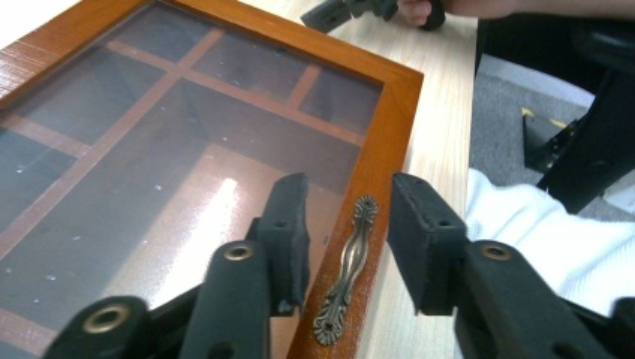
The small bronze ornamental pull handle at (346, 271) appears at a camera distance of 11.8 cm.
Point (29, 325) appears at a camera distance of 8.9 cm.
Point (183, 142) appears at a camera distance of 16.0 cm.
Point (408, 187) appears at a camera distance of 9.4 cm.
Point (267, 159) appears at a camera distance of 16.5 cm.
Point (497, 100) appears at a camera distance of 161.4 cm.
